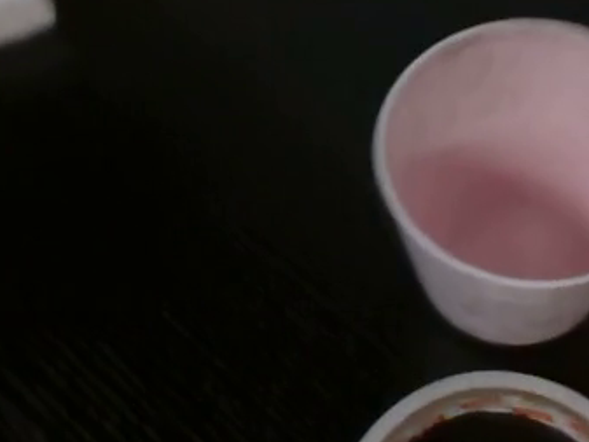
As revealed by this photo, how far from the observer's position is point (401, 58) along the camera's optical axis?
0.40 metres

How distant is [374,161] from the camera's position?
1.267ft

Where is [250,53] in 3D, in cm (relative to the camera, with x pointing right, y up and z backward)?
(-1.7, 6.6, -41.0)

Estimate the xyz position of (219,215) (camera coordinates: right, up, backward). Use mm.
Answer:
(-27, 2, -380)

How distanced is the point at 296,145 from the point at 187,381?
0.10m

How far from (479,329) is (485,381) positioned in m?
0.02

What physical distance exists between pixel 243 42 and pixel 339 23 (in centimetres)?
3.9

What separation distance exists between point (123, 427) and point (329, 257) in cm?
9.0

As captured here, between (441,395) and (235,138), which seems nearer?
(441,395)

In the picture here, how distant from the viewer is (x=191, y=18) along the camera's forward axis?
0.42 m

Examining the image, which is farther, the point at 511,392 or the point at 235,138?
the point at 235,138

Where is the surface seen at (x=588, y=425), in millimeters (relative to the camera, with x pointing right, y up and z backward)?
(90, -63, -328)

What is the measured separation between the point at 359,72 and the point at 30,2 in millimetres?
133

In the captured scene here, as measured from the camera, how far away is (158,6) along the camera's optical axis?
1.391ft

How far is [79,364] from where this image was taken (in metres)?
0.36

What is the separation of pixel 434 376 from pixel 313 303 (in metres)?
0.05

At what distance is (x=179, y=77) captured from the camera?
40.8cm

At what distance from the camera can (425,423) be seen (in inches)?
13.11

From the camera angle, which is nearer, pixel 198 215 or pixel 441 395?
pixel 441 395

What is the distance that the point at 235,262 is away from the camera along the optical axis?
0.37m

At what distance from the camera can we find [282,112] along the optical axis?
397 millimetres
